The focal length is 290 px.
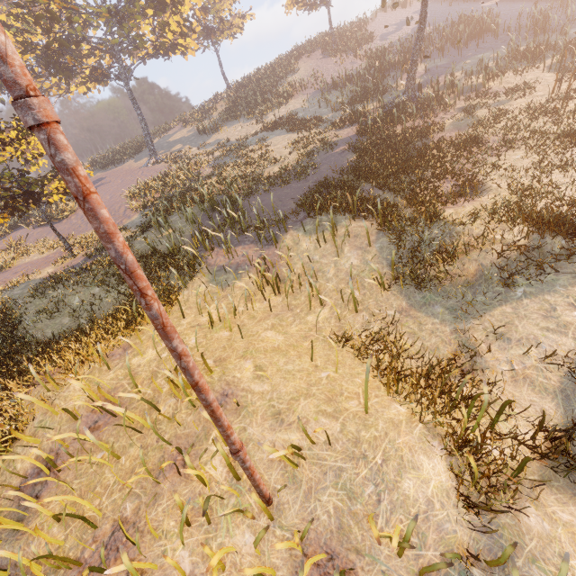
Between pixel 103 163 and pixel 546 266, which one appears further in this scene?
pixel 103 163

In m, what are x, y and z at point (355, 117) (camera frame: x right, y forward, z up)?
(4.48, 19.00, 11.25)

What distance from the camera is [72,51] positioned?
3045 cm

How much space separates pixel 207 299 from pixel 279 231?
393 centimetres

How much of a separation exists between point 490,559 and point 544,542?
76 cm

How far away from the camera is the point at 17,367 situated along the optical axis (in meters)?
8.44

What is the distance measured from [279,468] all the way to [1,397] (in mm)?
8928

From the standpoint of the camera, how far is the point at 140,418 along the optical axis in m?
5.90

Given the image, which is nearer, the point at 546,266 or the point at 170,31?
the point at 546,266

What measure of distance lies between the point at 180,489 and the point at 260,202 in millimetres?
10819

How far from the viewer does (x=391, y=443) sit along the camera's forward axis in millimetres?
4676

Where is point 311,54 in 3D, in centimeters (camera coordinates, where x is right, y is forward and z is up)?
(307, 3712, 3011)

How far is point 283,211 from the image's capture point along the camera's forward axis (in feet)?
41.6

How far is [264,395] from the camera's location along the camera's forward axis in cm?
595

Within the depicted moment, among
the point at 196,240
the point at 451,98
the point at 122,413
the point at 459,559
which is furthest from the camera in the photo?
the point at 451,98

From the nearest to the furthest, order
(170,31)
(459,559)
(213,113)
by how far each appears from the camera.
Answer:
(459,559) < (170,31) < (213,113)

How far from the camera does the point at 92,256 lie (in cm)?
1519

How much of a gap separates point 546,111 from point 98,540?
1973 cm

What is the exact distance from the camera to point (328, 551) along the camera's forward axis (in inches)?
161

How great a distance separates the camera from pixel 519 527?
379cm

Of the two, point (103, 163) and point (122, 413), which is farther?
point (103, 163)

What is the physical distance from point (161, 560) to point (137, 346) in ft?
17.8

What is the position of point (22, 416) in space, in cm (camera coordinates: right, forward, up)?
(-648, 704, -313)
